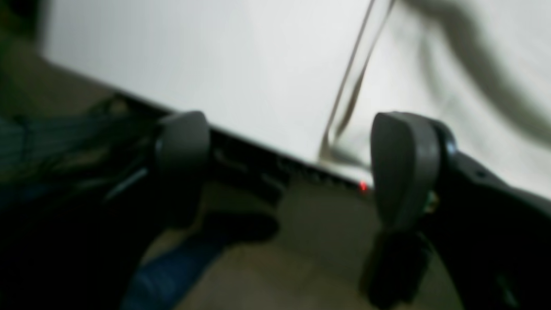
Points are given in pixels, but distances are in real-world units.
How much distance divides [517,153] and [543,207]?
5.44 inches

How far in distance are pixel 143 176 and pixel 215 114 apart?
0.373 feet

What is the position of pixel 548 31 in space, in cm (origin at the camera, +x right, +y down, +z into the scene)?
(14.7, -6.6, 14.0)

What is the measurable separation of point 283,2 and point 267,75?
42mm

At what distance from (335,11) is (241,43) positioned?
0.06 metres

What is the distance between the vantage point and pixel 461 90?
154 millimetres

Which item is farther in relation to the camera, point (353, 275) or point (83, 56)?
point (353, 275)

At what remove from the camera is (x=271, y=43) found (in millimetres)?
168

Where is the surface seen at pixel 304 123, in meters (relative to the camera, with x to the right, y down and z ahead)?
(0.018, -0.020, 0.174)

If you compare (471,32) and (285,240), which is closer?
(471,32)

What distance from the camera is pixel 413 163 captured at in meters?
0.07

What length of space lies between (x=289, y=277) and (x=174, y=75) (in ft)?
3.09

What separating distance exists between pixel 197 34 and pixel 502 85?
0.592 ft

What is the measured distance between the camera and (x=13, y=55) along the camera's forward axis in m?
1.01

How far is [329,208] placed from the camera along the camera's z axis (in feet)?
3.04

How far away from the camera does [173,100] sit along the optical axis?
0.19m

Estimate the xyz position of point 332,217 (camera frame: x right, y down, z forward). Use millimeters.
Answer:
(190, 207, 930)

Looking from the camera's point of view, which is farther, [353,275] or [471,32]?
[353,275]

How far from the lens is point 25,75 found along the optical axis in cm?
101.5

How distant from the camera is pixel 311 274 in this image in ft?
3.20

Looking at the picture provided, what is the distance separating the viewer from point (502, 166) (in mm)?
158
